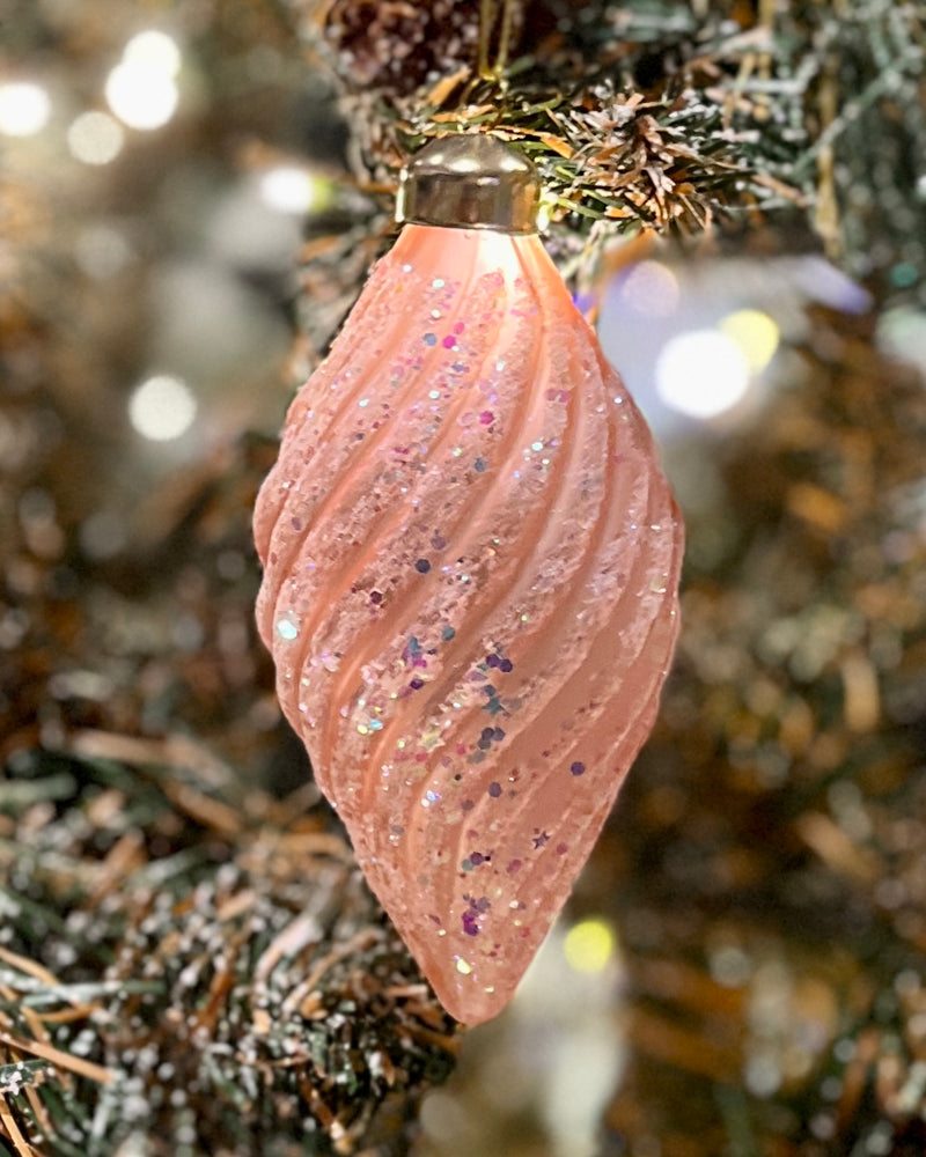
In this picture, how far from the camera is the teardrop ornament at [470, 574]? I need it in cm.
27.0 centimeters
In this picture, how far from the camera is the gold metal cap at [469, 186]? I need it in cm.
27.0 centimeters
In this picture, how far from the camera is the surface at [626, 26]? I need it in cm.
35.2 centimeters
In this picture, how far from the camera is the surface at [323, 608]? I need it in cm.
27.7 centimeters
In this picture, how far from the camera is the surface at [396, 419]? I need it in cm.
27.3 centimeters
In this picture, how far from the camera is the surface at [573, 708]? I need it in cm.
27.6 centimeters
